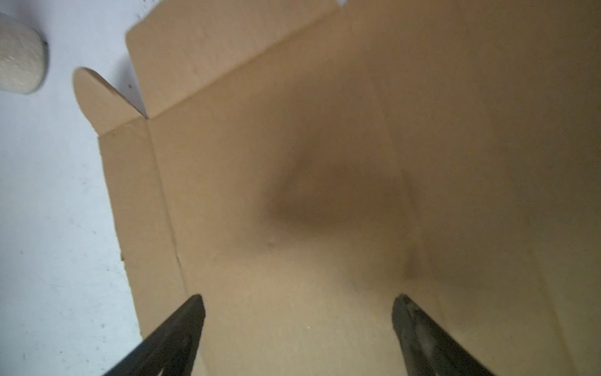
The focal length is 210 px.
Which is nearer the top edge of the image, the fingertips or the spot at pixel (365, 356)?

The fingertips are nearer the top of the image than the spot at pixel (365, 356).

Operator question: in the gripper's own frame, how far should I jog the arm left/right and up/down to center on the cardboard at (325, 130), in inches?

Move 0.7 in right and 2.3 in up.

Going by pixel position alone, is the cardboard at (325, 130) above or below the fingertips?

The cardboard at (325, 130) appears above the fingertips in the picture.

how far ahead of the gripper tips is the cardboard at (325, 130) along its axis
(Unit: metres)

Approximately 0.067 m.

